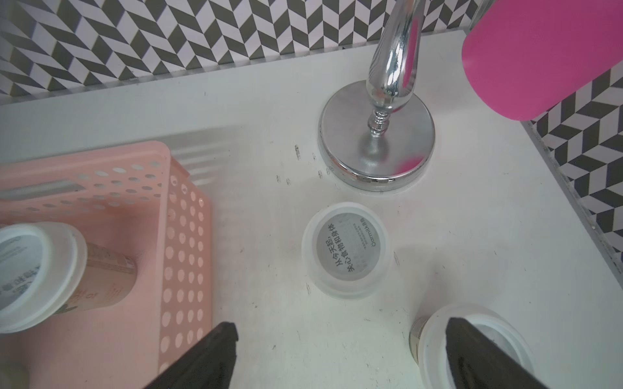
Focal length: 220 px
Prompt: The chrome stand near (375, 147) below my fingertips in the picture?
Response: No.

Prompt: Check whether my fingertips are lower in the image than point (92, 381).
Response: No.

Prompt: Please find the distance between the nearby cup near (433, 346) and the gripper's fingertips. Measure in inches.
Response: 3.8 inches.

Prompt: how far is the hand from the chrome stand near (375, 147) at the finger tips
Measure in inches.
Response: 8.4 inches.

